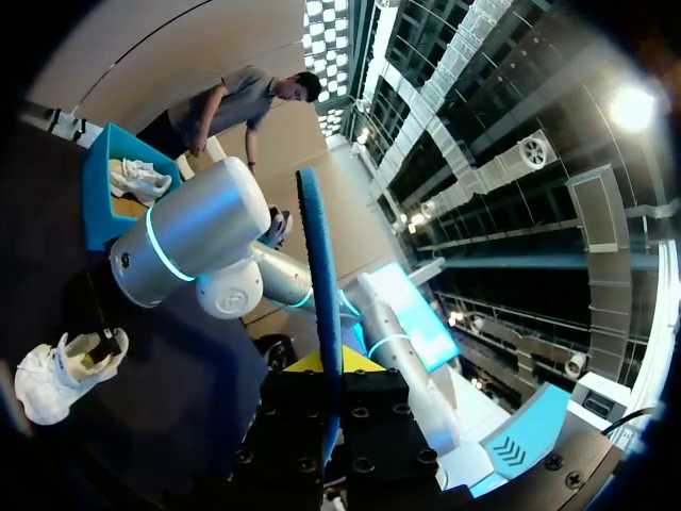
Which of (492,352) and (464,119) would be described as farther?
(492,352)

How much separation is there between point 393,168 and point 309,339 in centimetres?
486.0

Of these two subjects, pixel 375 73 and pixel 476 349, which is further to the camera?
pixel 476 349

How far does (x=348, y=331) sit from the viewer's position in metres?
2.090

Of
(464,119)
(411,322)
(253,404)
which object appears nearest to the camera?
(253,404)

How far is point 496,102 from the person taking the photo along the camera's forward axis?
218.8cm

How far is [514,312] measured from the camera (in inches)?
159.21

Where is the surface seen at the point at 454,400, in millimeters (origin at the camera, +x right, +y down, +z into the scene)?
(1397, 1680, 2059)

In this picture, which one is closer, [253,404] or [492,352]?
[253,404]

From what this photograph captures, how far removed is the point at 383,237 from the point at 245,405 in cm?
211.0

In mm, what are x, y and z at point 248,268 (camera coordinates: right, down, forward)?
(-114, 10, 269)

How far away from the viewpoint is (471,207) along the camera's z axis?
4341 millimetres

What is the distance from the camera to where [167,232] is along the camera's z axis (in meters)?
0.159

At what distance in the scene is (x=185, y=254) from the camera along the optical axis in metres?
0.174

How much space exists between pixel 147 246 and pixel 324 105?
6.199 metres

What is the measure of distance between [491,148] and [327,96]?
4.075 m

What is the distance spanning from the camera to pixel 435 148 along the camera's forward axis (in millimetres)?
4057

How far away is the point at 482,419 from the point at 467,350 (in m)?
4.868

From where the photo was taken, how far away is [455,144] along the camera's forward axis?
10.061 feet

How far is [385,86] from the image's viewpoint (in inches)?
153.51

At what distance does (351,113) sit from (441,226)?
418.1 centimetres

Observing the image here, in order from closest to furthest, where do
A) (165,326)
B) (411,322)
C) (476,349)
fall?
(165,326)
(411,322)
(476,349)

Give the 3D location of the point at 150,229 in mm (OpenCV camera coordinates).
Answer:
(-175, -29, 155)
